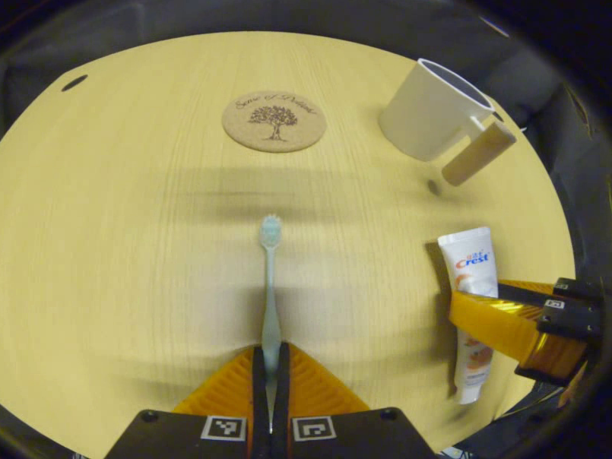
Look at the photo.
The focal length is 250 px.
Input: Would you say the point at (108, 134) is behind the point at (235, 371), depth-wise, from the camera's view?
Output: yes
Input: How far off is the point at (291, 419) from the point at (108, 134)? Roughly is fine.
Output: around 32 cm
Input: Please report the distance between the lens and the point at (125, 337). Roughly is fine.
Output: around 13 cm
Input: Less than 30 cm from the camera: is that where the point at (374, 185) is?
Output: yes
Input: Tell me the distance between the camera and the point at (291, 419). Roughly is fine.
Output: around 6 cm
